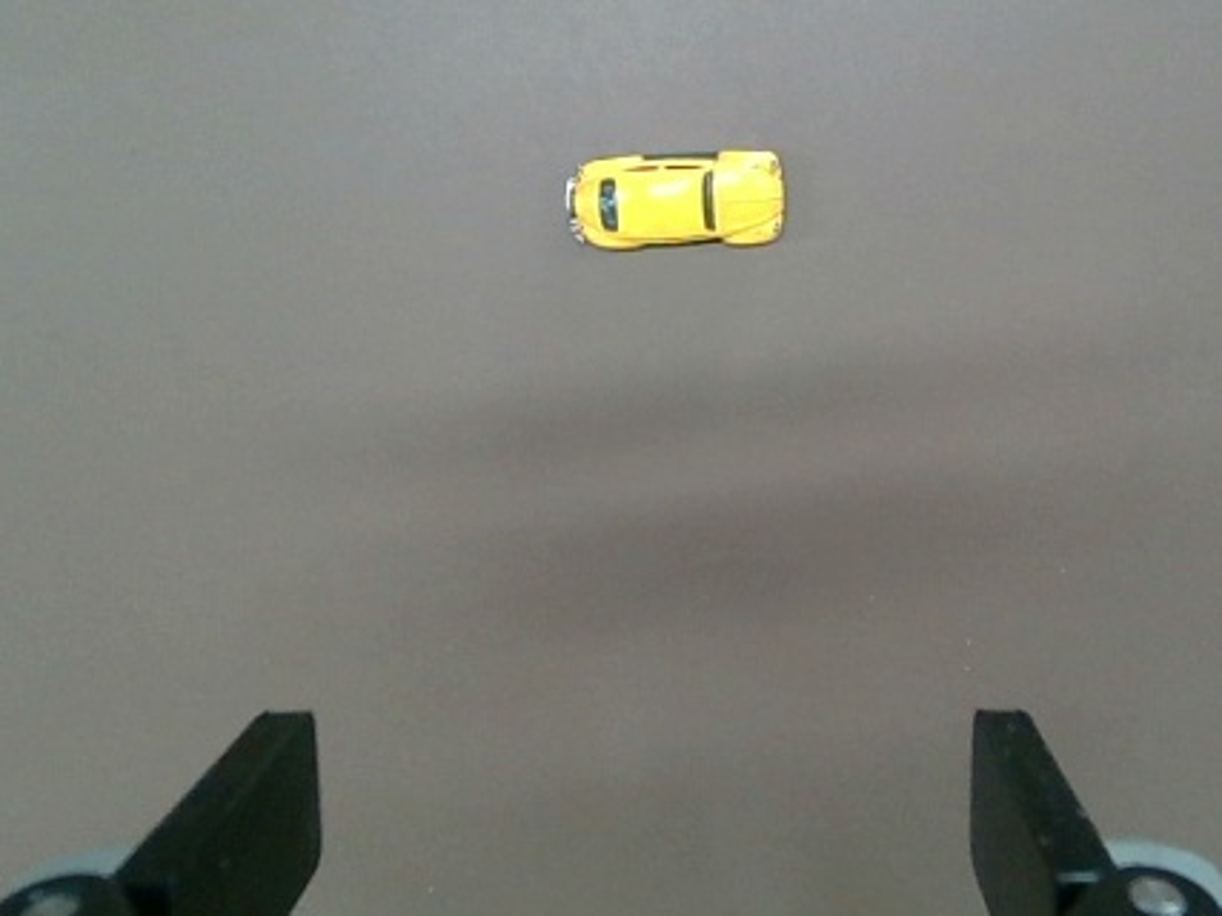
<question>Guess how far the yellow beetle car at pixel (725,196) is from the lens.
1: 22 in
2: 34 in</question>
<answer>1</answer>
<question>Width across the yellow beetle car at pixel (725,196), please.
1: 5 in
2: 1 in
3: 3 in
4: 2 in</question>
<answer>4</answer>
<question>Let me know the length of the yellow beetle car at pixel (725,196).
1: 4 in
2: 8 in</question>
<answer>1</answer>
